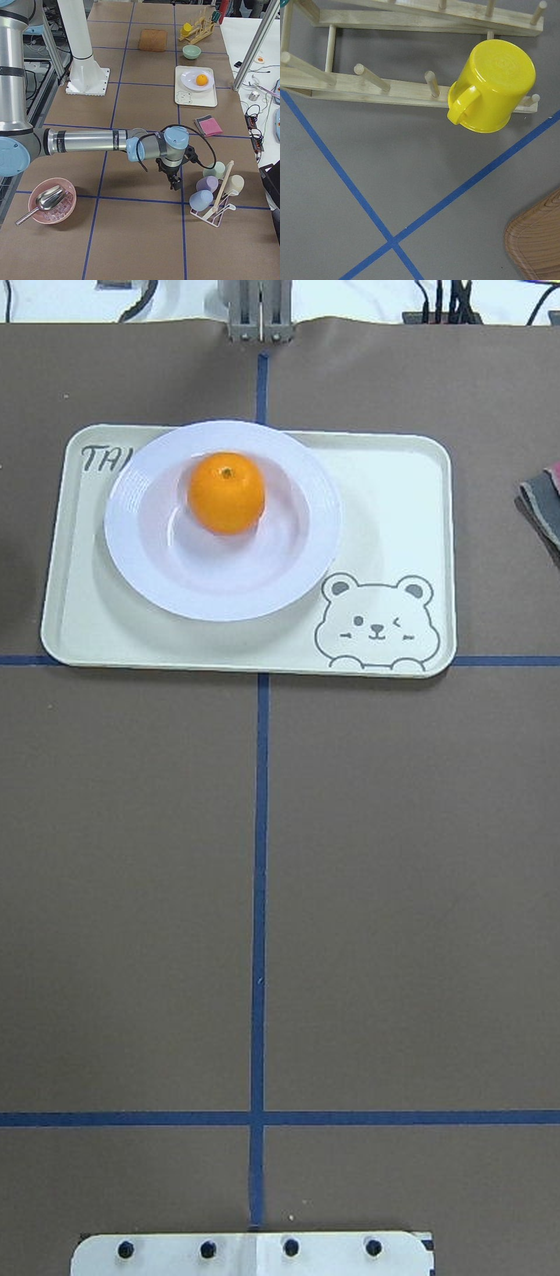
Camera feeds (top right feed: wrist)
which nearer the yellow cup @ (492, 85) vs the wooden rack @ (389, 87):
the yellow cup
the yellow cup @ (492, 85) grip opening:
6.3cm
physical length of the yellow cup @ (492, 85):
9.4cm
